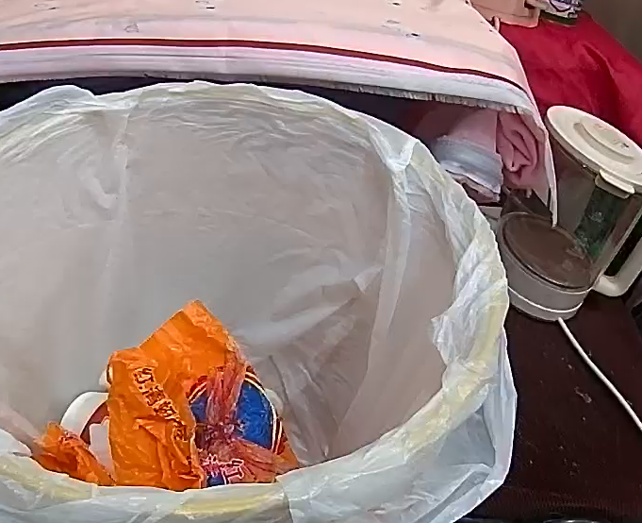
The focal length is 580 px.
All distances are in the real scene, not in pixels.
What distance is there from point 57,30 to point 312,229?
218 mm

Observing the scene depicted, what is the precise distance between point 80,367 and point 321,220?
17.8 cm

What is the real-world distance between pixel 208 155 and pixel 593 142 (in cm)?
40.7

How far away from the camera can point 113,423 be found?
280 millimetres

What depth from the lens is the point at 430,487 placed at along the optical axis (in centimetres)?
18.1

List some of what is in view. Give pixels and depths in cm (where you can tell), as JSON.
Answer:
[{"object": "glass kettle", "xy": [584, 225]}, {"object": "white plastic bag", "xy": [471, 328], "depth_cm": 20.2}, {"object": "crumpled orange wrapper", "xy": [179, 413], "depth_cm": 28.7}]

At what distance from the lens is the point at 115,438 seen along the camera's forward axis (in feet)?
0.907

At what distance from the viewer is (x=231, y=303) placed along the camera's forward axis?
384 millimetres

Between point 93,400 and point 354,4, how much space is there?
1.164 ft

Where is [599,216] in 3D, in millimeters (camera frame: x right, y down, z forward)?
(289, -59, 563)

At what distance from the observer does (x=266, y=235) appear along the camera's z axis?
0.352 meters

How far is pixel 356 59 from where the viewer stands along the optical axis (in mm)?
348

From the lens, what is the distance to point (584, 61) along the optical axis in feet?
2.176

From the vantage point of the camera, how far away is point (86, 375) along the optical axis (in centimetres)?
35.4

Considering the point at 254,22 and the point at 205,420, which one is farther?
the point at 254,22

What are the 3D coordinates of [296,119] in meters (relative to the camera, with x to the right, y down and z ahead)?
(-0.012, -0.077, 0.311)

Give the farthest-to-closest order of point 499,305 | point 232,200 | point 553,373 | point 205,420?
point 553,373
point 232,200
point 205,420
point 499,305
